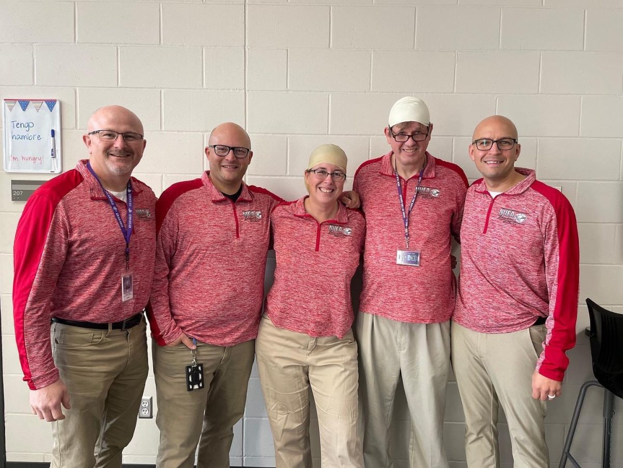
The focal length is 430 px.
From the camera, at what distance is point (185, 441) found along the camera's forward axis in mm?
2002

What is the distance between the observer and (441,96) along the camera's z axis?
7.80 feet

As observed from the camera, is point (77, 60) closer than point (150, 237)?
No

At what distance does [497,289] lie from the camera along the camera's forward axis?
1.96 m

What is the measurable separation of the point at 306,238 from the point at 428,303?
65 cm

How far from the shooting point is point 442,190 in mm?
2109

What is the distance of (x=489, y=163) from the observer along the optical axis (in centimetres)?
192

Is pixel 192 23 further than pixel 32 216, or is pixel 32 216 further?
pixel 192 23

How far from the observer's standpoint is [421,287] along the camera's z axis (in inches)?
78.7

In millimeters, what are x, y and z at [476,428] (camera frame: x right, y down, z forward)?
(812, 953, 2096)

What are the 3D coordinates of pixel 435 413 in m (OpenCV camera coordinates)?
(0.62, 0.89, 2.11)

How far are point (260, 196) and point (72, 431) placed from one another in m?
1.28

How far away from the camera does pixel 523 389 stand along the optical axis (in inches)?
76.7

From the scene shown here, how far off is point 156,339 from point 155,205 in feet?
2.06

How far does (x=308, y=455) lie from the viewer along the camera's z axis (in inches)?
85.0

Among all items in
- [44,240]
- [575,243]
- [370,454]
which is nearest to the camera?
[44,240]

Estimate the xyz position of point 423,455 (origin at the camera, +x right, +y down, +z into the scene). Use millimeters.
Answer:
(572, 1126, 2170)

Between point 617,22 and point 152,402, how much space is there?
3.40 meters

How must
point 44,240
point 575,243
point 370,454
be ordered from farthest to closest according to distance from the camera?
point 370,454, point 575,243, point 44,240

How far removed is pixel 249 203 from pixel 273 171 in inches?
16.9

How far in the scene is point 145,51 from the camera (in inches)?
93.0

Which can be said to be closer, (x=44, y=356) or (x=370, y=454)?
(x=44, y=356)

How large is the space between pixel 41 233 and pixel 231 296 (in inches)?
31.4
